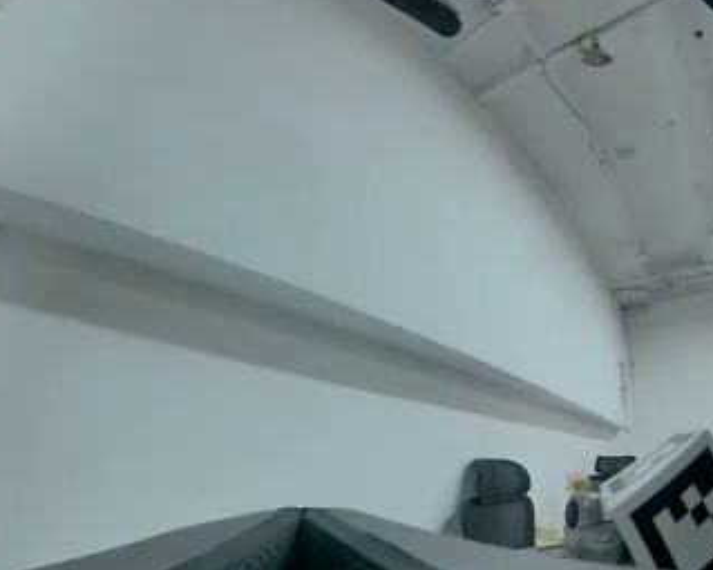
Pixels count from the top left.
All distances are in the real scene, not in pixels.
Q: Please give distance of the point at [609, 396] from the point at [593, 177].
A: 186.2 cm.
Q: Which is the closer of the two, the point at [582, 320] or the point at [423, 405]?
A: The point at [423, 405].
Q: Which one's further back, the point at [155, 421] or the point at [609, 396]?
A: The point at [609, 396].
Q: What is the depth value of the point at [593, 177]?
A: 263.5 cm.
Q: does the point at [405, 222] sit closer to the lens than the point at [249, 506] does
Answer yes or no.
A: No.
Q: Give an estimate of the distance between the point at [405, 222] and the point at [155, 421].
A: 90.7 cm.
